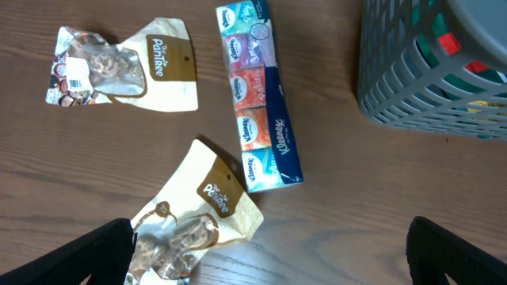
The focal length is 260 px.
<question>Can you tell if your hand is to the left of the beige snack pouch at (136,72)? Reply YES or NO.</question>
<answer>NO</answer>
<question>In which horizontal direction in the image should the gripper be moved to increase its clearance from the long Kleenex tissue pack at (272,166)?</question>
<answer>left</answer>
<question>Which vertical direction in the frame gets the long Kleenex tissue pack at (272,166) over to the beige snack pouch at (136,72)?</question>
<answer>up</answer>
<question>Is it true that advancing the gripper 6.5 inches would make its fingertips undershoot the beige snack pouch at (136,72)? Reply YES or NO.</question>
<answer>YES</answer>
